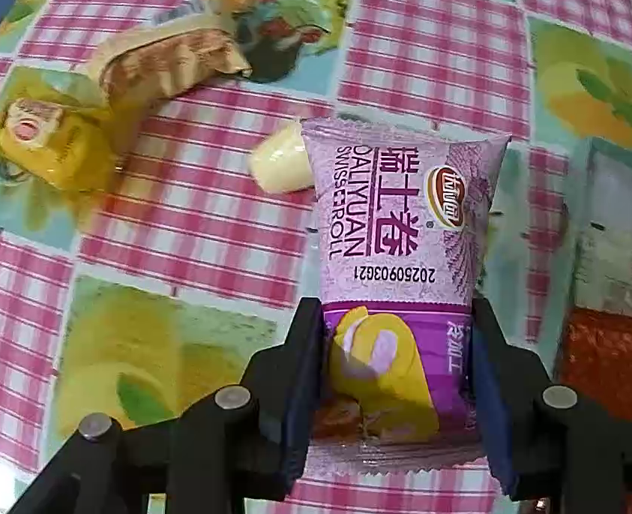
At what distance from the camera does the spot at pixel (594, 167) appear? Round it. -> 10 inches
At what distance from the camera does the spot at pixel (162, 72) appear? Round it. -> 9 inches
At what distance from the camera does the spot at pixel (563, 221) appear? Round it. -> 9 inches
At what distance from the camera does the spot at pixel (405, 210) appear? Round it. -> 4 inches
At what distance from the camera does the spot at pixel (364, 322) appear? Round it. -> 4 inches
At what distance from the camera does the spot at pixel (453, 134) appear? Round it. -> 10 inches
